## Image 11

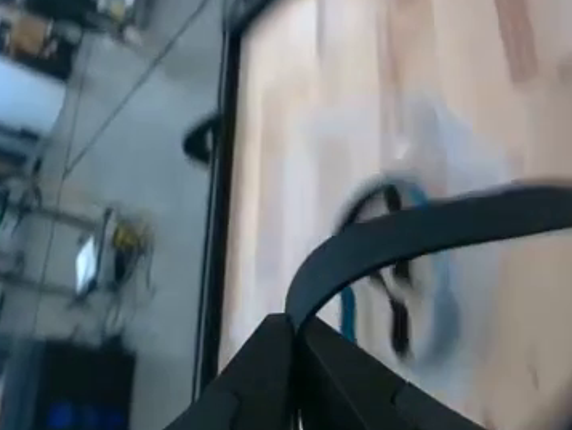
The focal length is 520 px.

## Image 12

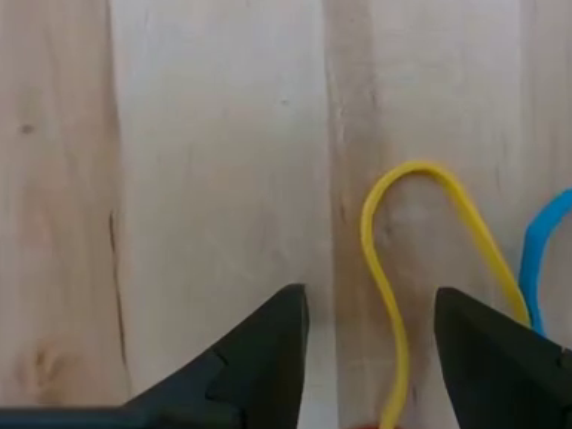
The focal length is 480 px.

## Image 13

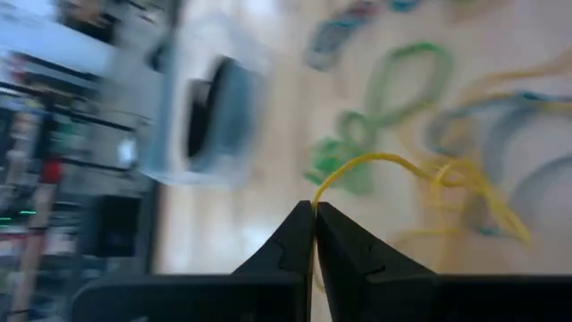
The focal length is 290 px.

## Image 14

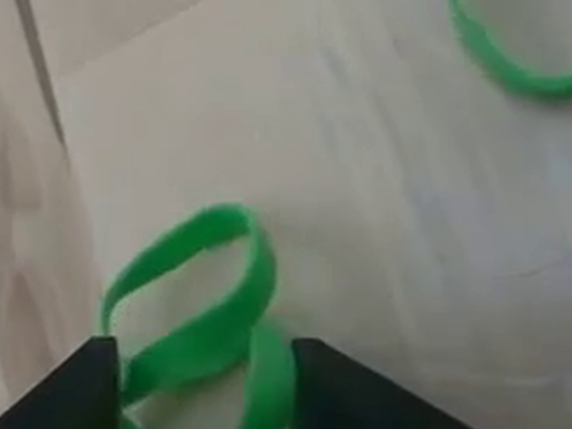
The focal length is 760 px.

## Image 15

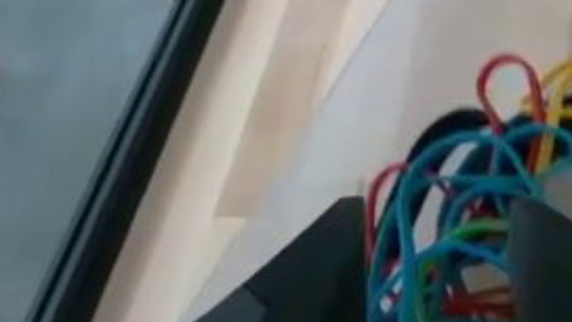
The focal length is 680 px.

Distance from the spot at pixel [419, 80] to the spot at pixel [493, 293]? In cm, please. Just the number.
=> 13.2
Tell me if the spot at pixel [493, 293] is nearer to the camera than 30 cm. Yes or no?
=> yes
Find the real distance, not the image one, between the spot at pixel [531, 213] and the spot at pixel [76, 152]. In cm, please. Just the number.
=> 212.5
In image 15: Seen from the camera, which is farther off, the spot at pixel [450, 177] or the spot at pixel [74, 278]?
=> spot at pixel [74, 278]
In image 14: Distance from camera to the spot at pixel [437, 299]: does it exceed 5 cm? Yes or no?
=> yes
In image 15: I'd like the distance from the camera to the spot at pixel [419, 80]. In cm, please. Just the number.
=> 29.1
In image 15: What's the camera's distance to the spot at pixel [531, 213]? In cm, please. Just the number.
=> 9.6
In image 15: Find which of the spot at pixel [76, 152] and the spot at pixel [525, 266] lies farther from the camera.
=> spot at pixel [76, 152]
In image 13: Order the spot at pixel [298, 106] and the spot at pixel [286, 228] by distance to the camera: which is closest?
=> spot at pixel [286, 228]
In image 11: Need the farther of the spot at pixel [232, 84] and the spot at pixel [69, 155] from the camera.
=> spot at pixel [69, 155]
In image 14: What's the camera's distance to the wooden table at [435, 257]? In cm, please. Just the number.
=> 11.1
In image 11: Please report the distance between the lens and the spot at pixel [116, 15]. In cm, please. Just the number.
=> 439.9
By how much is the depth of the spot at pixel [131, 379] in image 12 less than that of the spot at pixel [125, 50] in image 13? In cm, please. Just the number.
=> 398.0
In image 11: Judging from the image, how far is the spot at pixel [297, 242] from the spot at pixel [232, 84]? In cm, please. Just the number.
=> 27.2
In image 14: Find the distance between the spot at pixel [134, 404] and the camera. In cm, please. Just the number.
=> 11.8
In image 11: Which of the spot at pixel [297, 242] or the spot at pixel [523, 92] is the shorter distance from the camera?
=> spot at pixel [523, 92]
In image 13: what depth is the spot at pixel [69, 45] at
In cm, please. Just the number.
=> 390.1
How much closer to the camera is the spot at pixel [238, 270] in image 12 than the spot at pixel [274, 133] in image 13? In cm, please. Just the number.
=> 22.6
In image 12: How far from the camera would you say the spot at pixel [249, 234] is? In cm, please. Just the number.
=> 9.4
